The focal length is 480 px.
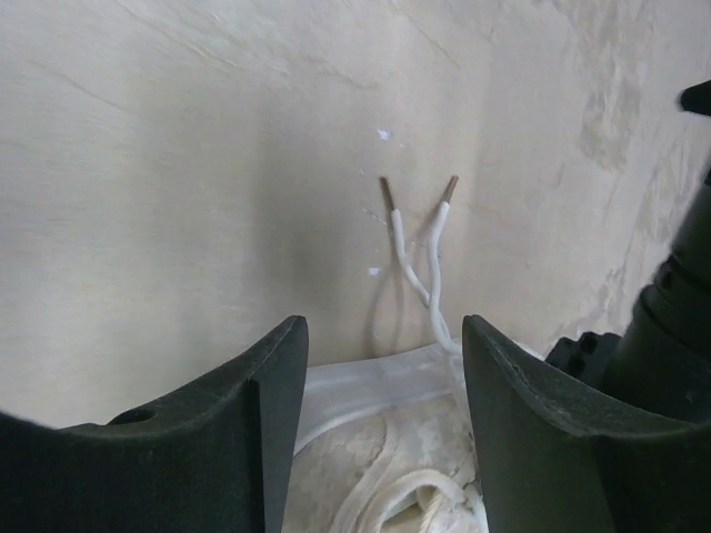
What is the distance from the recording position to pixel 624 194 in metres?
0.398

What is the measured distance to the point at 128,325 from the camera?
7.68 inches

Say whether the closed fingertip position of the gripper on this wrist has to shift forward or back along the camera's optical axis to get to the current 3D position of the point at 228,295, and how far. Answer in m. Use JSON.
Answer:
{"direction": "forward", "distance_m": 0.067}

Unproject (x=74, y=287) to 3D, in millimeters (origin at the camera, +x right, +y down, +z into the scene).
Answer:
(-102, 8, 182)

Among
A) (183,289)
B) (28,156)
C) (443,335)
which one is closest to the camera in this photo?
(28,156)

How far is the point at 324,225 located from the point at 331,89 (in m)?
0.063

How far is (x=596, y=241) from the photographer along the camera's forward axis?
15.15 inches

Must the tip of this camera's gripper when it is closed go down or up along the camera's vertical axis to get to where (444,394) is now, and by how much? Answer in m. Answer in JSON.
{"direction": "down", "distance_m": 0.045}

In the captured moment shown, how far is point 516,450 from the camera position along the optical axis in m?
0.086

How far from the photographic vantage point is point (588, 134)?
1.147ft

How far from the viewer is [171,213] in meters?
0.196

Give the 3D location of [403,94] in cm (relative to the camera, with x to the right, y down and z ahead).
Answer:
(2.5, -8.8, 24.8)

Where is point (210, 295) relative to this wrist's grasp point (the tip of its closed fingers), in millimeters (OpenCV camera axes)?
(-71, -5, 62)

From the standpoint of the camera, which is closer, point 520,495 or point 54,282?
point 520,495

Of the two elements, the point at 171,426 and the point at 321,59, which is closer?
the point at 171,426

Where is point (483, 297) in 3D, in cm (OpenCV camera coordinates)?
(8.6, 2.0, 31.6)

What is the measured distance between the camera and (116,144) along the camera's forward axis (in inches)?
7.12

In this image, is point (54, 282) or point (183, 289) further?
point (183, 289)

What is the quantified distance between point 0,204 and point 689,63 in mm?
524

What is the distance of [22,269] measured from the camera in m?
0.173

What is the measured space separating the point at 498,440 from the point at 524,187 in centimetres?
25.2

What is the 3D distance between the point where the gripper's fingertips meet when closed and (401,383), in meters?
0.098

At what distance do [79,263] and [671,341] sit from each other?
0.202m

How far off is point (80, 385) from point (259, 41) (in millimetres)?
153

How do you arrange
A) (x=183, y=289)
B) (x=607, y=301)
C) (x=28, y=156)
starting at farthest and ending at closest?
1. (x=607, y=301)
2. (x=183, y=289)
3. (x=28, y=156)

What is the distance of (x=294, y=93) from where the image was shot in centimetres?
21.5

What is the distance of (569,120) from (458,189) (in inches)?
4.68
